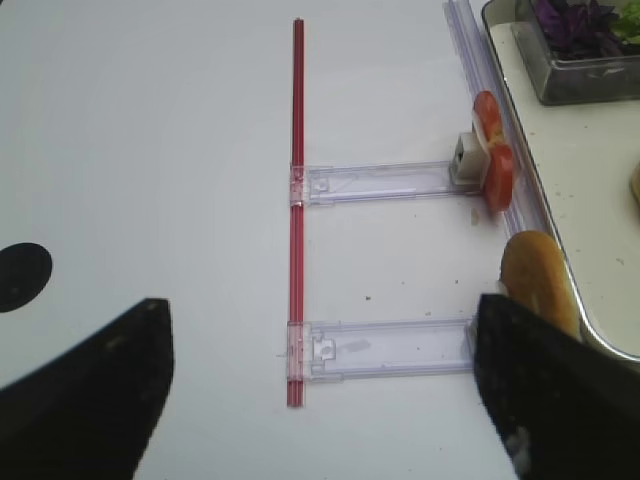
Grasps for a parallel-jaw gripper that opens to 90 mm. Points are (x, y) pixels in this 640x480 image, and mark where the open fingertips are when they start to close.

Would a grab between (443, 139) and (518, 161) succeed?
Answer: Yes

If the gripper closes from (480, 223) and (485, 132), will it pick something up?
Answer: No

